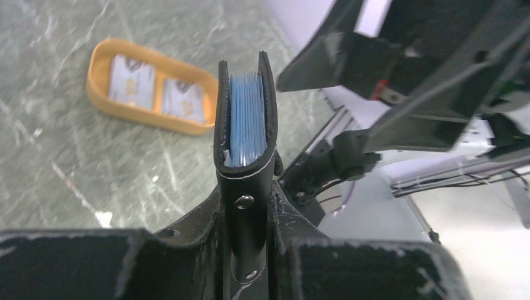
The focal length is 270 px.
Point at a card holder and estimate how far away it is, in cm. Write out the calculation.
Position in the image: (245, 177)
Edge pixels: (215, 167), (274, 167)
Size in the image = 274 - 215 = 59 px
Actual size ≈ 1.9 cm
Distance = focal length * actual size / size in the image = 270 * 1.9 / 59 = 8.7 cm
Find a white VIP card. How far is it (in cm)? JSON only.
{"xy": [131, 90], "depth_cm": 37.7}
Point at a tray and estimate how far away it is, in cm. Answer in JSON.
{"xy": [170, 68], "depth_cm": 42.6}
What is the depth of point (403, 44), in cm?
21.8
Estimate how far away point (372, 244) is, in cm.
3.3
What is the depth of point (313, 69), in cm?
22.6
